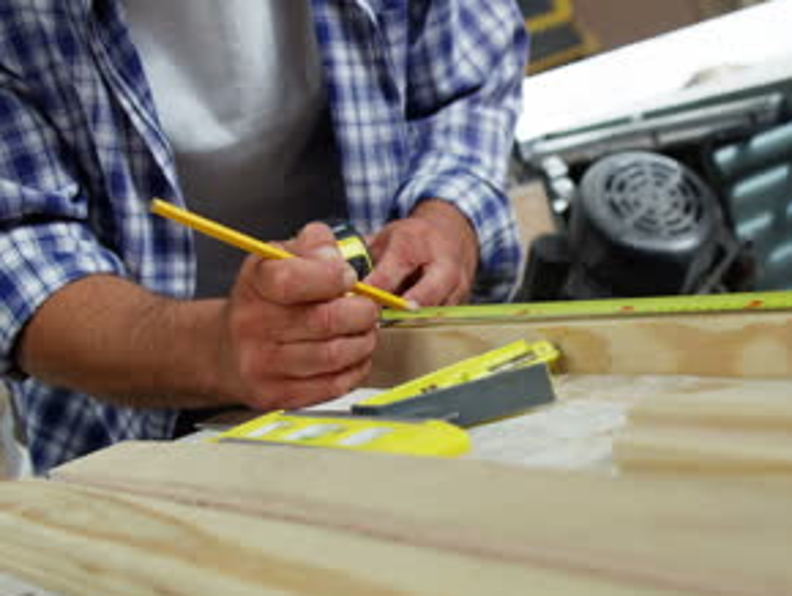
What would a ruler say the yellow pencil is, lengthwise? 0.19 metres
What distance is there between the black motor at (637, 236) and the yellow pencil at (260, 247)? 0.77 metres
which of the black motor and the yellow pencil does the camera see from farther away The black motor
